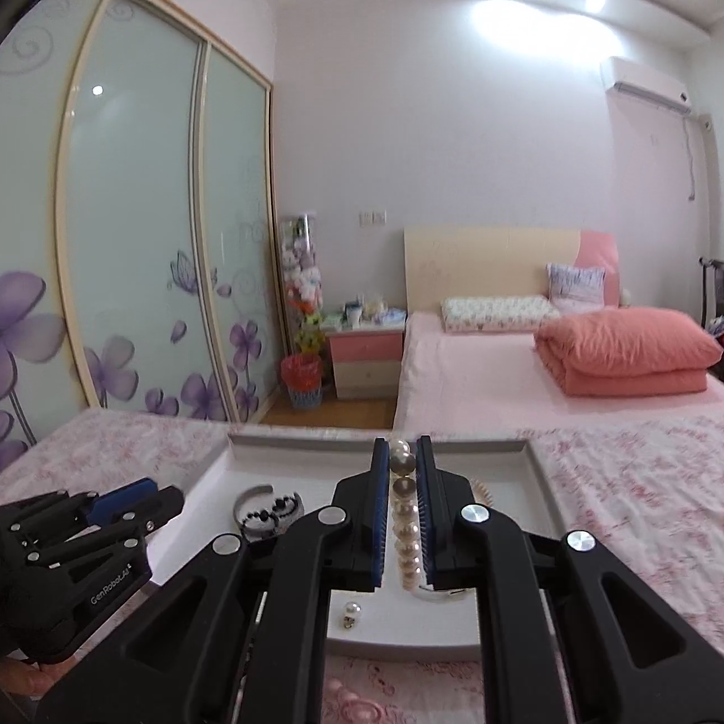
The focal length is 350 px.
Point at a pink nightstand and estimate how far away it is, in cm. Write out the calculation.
Position in the image: (367, 355)
Opposite edges: (364, 324), (368, 397)
Span in pixels = √((368 - 364)² + (397 - 324)²) = 73 px
True span ≈ 44.9 cm
Distance from the camera = focal length × true span / span in pixels = 350 × 44.9 / 73 = 215.3 cm
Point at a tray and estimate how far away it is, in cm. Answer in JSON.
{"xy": [401, 624], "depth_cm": 17.3}
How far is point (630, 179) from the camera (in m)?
1.83
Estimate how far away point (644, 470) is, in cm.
28.6
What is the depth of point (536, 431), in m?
0.38
